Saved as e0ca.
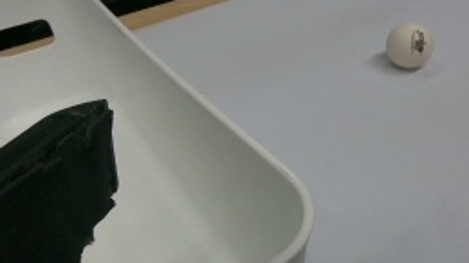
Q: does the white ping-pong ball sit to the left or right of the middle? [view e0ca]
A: right
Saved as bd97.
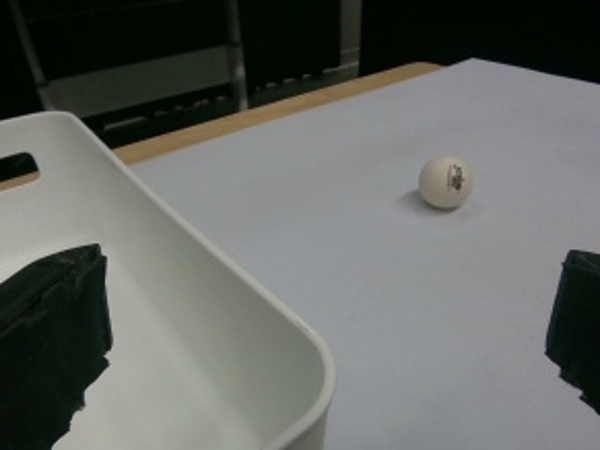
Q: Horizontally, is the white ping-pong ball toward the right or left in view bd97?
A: right
